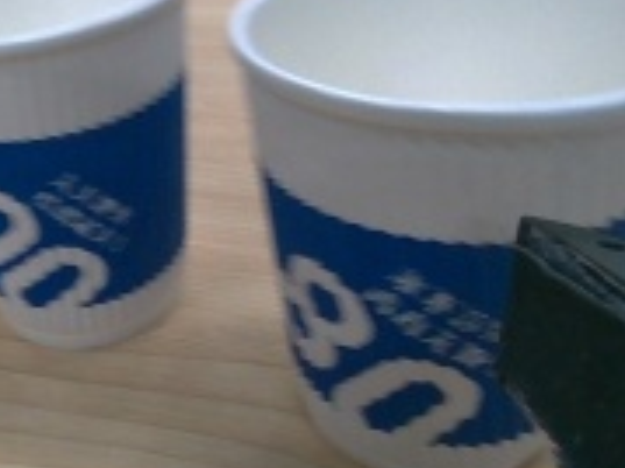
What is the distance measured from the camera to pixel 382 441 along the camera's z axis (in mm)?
161

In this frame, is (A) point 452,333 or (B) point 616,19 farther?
(B) point 616,19

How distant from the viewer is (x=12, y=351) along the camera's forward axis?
0.642 ft

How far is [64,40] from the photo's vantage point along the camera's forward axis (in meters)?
0.140

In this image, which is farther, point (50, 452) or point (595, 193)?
point (50, 452)

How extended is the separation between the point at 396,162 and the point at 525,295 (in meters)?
0.033

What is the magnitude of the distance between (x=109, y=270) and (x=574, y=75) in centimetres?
11.2

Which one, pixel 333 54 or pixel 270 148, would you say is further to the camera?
pixel 333 54

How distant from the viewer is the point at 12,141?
15.1cm

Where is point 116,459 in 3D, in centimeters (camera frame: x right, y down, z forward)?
(-4.4, 5.1, 16.8)

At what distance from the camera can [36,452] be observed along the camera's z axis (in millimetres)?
169

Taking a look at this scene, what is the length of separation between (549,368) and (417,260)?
0.041m

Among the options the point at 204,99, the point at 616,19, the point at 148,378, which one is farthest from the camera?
the point at 204,99

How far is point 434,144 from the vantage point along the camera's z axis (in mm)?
115

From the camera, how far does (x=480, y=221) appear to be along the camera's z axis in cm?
12.3

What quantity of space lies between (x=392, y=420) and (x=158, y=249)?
0.072 meters

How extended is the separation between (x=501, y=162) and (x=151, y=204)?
0.090m

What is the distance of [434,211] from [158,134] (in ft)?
0.245

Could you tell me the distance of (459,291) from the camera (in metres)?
0.132

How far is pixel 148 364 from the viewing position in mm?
193

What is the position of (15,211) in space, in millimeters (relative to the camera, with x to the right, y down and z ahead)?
(-68, -5, 165)

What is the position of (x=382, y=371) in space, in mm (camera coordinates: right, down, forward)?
(12, 25, 147)

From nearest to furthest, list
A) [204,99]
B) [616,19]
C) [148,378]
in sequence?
1. [616,19]
2. [148,378]
3. [204,99]
